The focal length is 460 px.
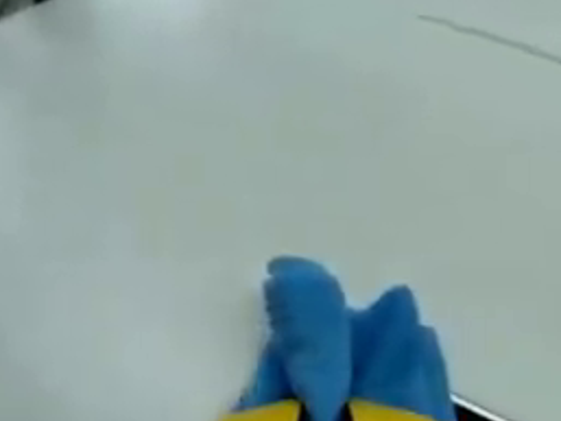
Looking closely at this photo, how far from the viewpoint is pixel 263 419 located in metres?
0.094

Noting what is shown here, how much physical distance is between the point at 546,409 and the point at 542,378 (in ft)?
0.039

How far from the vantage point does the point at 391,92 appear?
0.888ft

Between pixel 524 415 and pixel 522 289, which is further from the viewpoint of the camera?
pixel 522 289

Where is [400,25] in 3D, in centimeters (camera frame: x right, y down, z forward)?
(10.0, -15.6, 35.8)

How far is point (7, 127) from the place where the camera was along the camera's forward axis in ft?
0.888

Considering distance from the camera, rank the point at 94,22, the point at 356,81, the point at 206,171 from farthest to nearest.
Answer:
the point at 94,22
the point at 356,81
the point at 206,171

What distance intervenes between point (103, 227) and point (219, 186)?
5.7 centimetres

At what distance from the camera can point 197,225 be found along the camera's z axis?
0.195 metres

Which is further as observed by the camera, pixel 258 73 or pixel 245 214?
pixel 258 73

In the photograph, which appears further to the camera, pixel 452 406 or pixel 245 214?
pixel 245 214

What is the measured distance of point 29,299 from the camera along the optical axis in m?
0.168

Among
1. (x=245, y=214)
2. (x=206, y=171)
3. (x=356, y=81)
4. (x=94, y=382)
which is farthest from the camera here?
(x=356, y=81)

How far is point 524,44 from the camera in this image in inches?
13.15

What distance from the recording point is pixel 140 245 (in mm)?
188

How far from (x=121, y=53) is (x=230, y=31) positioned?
91 millimetres

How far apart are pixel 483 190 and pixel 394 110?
0.258ft

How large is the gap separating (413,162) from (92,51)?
0.925 feet

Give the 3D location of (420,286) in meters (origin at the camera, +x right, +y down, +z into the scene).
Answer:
(0.052, 0.029, 0.165)

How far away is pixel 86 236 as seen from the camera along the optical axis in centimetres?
19.3

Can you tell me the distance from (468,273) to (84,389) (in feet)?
0.481

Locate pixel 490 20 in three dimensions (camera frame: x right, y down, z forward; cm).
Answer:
(19.5, -17.7, 37.6)

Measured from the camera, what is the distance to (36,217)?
0.204 metres
